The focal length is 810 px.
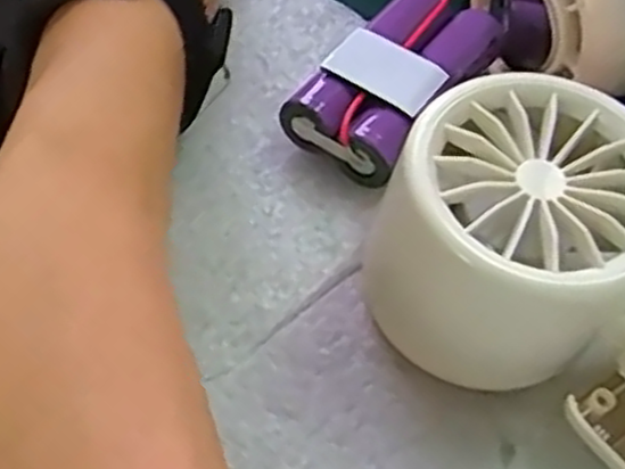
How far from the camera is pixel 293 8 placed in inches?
10.90

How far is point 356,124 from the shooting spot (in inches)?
8.86

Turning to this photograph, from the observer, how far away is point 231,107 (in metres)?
0.244

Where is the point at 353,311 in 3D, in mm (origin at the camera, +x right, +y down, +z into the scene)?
(9, 19, 214)

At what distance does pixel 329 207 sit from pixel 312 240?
12 millimetres

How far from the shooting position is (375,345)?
0.689 ft

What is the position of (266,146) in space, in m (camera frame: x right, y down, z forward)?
(-0.015, -0.026, 0.242)

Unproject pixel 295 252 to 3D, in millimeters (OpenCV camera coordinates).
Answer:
(-6, 4, 221)

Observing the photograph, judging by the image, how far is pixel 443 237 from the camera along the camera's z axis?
0.166 meters

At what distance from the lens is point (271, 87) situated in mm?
254

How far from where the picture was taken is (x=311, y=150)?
9.31 inches

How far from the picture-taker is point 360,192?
0.232 metres

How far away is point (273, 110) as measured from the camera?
248 mm
